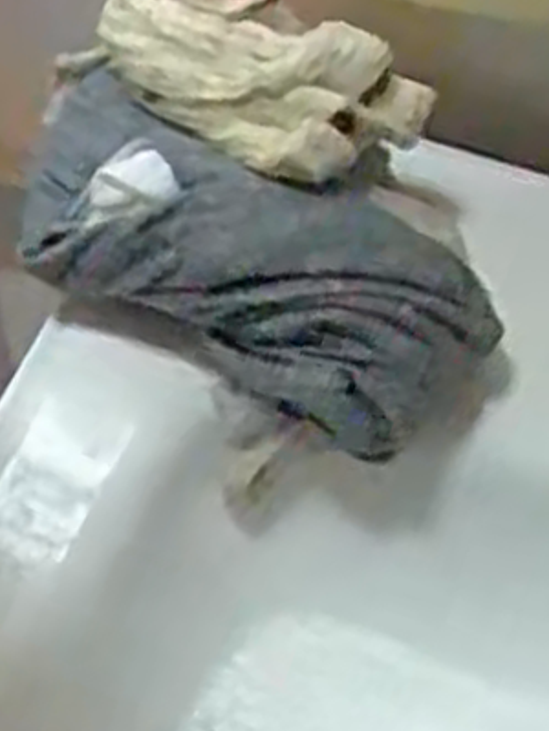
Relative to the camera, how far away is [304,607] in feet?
2.17

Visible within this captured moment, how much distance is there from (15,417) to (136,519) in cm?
7.7

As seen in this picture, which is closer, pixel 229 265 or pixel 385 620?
pixel 229 265

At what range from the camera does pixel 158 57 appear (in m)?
0.55

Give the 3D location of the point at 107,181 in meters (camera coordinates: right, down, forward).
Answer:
(-0.070, -0.076, 0.559)

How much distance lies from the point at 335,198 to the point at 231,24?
0.276 feet

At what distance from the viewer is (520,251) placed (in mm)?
638

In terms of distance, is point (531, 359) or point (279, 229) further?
point (531, 359)

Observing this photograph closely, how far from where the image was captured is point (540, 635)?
0.65m

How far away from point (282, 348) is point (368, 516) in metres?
0.15

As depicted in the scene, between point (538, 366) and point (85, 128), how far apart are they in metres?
0.24

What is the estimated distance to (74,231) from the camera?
22.36 inches

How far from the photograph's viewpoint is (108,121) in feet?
1.83

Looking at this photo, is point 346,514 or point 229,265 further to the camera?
point 346,514

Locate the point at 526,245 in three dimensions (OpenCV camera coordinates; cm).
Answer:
(11.7, -5.6, 64.0)

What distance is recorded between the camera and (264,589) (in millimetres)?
663

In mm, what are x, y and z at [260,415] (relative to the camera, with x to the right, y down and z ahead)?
(-6, 22, 588)

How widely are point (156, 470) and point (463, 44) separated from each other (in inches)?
9.41

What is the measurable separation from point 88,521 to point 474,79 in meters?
0.28

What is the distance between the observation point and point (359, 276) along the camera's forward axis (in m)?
0.54

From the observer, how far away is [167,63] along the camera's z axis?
55.3cm
